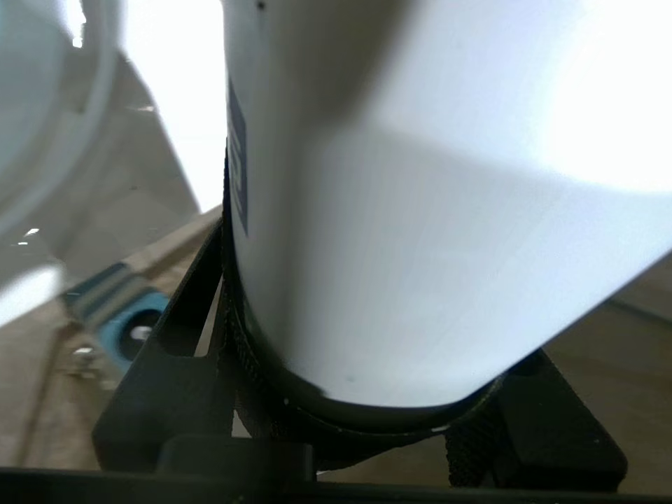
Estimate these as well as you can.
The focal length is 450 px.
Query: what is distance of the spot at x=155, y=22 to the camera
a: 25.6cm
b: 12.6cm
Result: a
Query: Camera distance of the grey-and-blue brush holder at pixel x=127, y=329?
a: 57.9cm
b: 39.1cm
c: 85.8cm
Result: a
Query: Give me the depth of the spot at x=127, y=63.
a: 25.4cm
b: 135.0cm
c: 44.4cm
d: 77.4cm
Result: a
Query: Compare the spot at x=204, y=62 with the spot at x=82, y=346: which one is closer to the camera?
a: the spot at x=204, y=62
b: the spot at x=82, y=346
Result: a
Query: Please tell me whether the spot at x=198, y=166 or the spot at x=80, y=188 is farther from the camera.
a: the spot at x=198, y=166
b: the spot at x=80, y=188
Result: a
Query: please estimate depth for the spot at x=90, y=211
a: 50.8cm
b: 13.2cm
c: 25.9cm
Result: c
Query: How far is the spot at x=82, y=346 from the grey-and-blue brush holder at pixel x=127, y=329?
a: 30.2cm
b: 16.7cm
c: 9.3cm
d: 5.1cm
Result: b
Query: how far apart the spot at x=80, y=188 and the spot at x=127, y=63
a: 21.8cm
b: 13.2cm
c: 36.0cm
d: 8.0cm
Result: d
